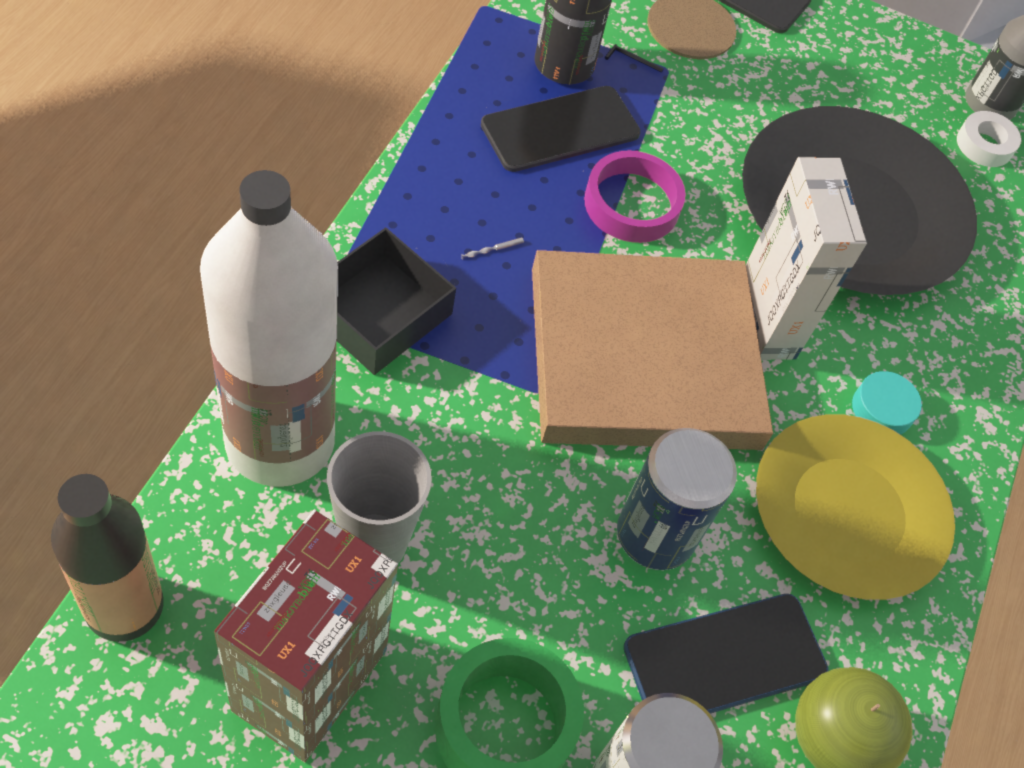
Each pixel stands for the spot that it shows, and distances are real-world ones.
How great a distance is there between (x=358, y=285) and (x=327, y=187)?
43.68 inches

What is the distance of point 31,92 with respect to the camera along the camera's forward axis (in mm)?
2177

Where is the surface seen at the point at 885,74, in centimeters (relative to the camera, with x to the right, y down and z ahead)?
(39.8, -33.0, 132.3)

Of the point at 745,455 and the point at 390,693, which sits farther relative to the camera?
the point at 745,455

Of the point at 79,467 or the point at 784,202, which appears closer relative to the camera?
the point at 784,202

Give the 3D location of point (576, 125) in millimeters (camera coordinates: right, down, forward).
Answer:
(63, -253, 1214)

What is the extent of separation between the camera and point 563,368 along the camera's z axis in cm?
103.9

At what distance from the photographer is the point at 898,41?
135.3 centimetres

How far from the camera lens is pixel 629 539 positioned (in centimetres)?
97.2

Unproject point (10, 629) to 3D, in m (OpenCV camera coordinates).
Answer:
(-0.682, 0.334, 1.688)

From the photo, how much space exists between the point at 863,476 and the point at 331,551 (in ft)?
1.623

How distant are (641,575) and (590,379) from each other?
6.62 inches

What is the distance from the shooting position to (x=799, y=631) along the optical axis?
0.969m

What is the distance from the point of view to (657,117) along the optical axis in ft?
4.090

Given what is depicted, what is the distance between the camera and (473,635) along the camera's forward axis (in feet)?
3.089

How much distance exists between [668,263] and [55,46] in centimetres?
156.5

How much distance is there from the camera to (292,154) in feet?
7.155

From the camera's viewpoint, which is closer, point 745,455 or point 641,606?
point 641,606

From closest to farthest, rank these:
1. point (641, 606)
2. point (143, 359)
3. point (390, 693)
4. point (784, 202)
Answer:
point (390, 693)
point (641, 606)
point (784, 202)
point (143, 359)

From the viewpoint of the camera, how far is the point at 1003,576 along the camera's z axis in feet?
6.332

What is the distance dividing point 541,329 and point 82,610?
0.428m

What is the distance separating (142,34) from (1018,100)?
160.1 cm

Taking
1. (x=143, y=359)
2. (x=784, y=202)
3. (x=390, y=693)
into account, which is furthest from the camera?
(x=143, y=359)
